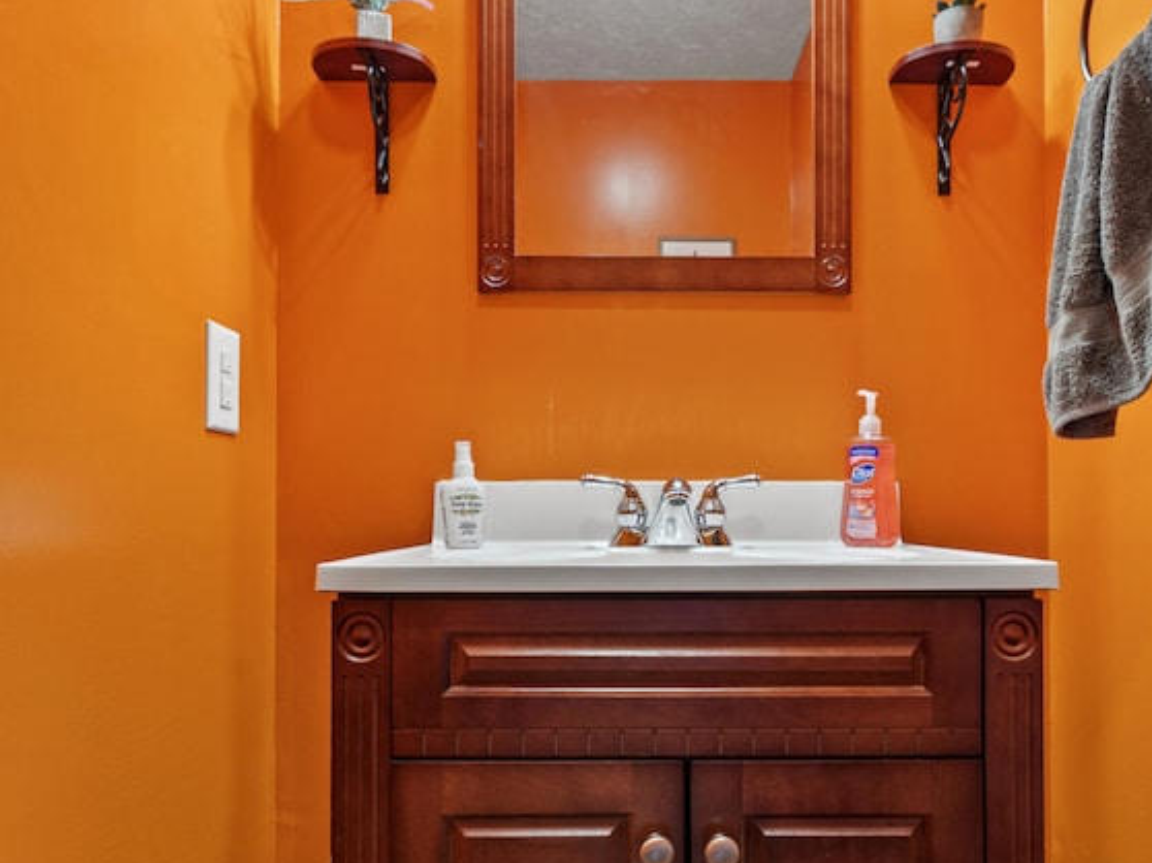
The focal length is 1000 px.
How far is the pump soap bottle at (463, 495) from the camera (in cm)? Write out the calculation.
Endpoints: (460, 440), (460, 550)
Actual span ≈ 14.5 cm
Span in the image = 550 - 440 = 110 px
Distance = focal length · actual span / span in the image = 1000 · 14.5 / 110 = 131.8 cm
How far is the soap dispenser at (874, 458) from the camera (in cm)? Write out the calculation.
Endpoints: (871, 390), (870, 548)
Actual span ≈ 21.3 cm
Span in the image = √((871 - 870)² + (548 - 390)²) = 158 px
Distance = focal length · actual span / span in the image = 1000 · 21.3 / 158 = 134.8 cm
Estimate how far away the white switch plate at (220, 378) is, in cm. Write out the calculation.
Endpoints: (223, 324), (223, 435)
Actual span ≈ 14.1 cm
Span in the image = 435 - 324 = 111 px
Distance = focal length · actual span / span in the image = 1000 · 14.1 / 111 = 127.0 cm
